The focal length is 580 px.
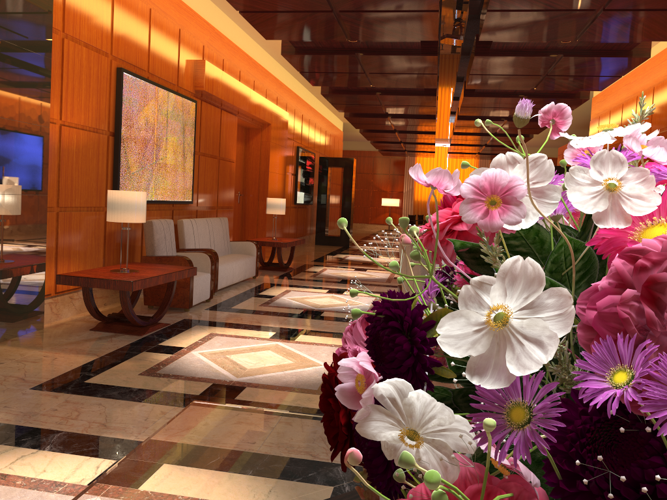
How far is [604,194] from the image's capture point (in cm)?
42

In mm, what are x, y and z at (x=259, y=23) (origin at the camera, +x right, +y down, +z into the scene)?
(-854, -2355, 6666)

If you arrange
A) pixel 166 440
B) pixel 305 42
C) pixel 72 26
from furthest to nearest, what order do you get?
pixel 305 42, pixel 72 26, pixel 166 440

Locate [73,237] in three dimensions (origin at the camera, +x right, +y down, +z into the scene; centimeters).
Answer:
(-252, 10, 560)

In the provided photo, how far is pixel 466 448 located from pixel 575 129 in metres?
21.7

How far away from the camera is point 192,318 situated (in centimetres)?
593

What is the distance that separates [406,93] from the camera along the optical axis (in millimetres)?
10651

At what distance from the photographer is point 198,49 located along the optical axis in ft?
27.0

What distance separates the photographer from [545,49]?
747 centimetres

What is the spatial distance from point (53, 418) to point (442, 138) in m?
23.1

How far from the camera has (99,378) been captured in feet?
12.8

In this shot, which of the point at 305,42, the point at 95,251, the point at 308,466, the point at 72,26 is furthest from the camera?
the point at 305,42

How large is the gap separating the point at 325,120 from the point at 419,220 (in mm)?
6898

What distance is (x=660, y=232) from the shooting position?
0.42m

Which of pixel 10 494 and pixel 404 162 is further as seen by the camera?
pixel 404 162

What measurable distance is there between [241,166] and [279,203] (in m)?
1.89

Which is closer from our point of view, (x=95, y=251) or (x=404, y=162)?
(x=95, y=251)

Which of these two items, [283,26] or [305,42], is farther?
[305,42]

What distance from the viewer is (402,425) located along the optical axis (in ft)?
1.29

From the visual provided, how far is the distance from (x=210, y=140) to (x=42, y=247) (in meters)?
4.12

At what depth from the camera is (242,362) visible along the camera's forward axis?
442cm

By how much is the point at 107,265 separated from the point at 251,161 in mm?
5669

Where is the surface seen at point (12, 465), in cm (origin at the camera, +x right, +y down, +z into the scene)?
(-146, 109, 262)
